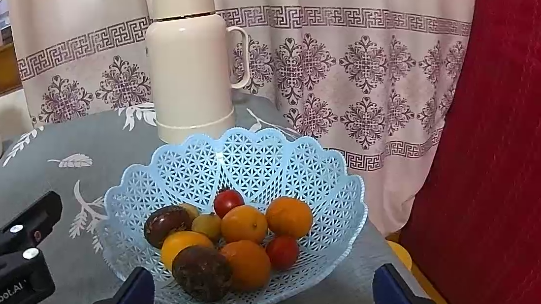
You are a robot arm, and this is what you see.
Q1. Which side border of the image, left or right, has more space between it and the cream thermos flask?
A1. Right

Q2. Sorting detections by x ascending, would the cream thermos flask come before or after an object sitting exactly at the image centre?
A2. Before

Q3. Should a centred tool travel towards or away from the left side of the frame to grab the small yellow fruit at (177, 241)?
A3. Towards

